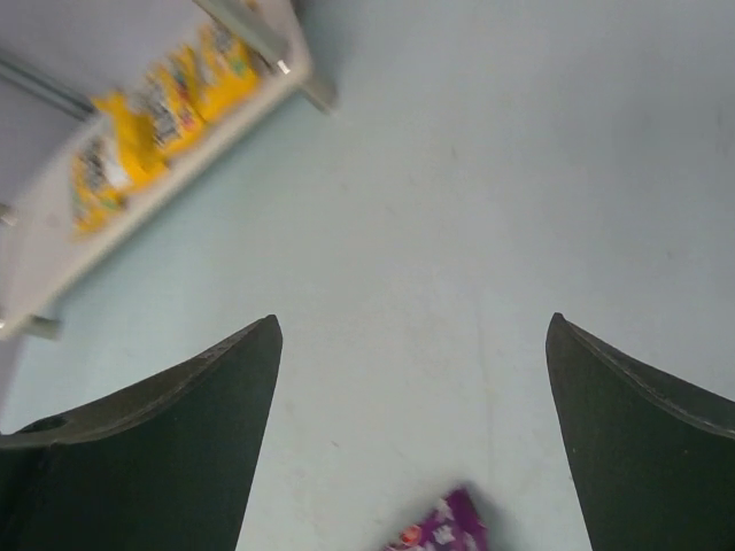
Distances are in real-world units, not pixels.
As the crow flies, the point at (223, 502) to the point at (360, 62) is 0.448 m.
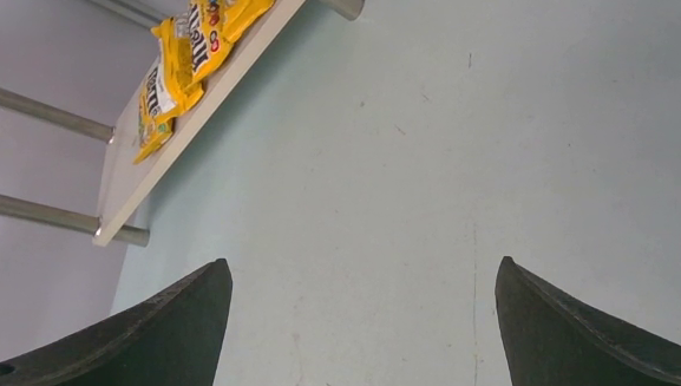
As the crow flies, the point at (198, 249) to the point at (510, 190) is 0.401 m.
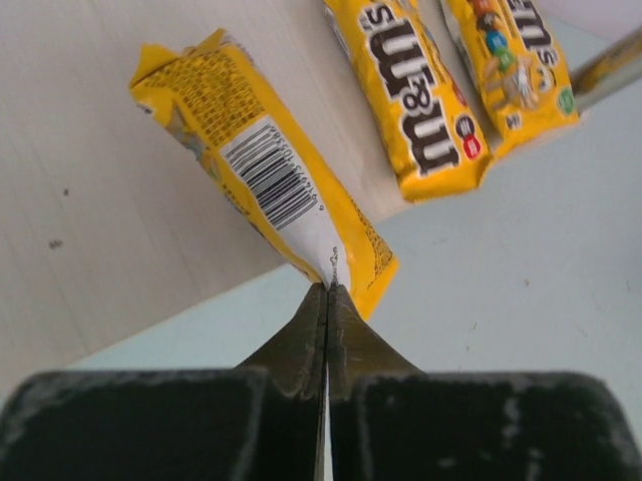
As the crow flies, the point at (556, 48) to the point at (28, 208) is 0.269 m.
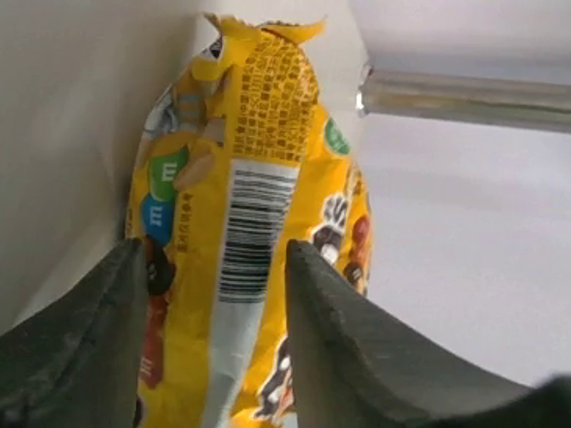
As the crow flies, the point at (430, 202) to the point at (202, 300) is 0.333 m.
